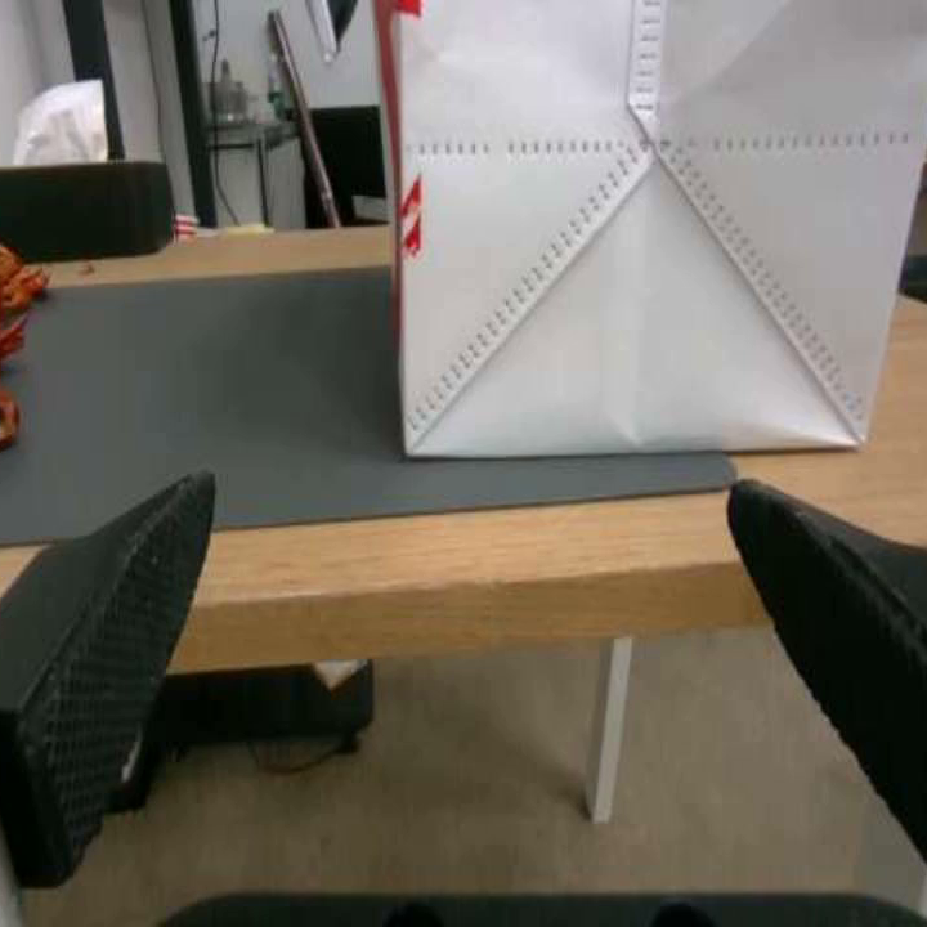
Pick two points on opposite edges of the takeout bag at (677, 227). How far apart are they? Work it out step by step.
True span ~ 20.0 cm
Opposite edges: (394, 227), (908, 227)
Span in pixels = 908 - 394 = 514 px
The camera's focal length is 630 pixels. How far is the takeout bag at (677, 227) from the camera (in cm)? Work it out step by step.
Distance = focal length * true span / span in pixels = 630 * 20.0 / 514 = 24.5 cm
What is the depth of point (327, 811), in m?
1.203
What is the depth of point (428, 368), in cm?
26.2
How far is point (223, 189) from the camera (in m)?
1.742
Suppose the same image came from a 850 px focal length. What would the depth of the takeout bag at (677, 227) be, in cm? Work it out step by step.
Distance = focal length * true span / span in pixels = 850 * 20.0 / 514 = 33.1 cm
